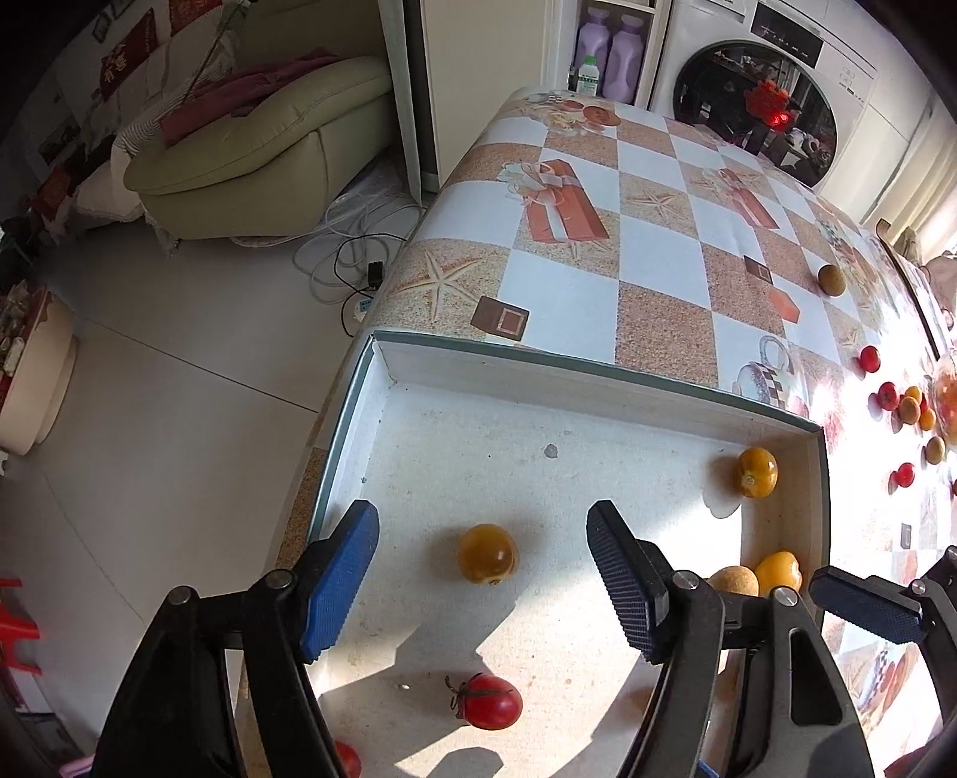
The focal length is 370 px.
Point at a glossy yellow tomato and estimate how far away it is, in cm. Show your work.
Pixel: (487, 553)
Opposite edges: (457, 554), (518, 554)
Span in the image = 518 - 457 = 61 px
Actual span ≈ 2.1 cm
Depth = focal length * actual span / span in the image = 370 * 2.1 / 61 = 12.7 cm
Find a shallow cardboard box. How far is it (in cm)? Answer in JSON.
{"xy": [596, 371], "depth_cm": 12.7}
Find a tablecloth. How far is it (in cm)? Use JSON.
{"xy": [562, 287], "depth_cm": 18.4}
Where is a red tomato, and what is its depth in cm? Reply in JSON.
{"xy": [490, 700], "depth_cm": 9.3}
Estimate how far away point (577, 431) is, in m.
0.150
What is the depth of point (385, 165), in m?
1.001
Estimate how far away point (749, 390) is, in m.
0.163
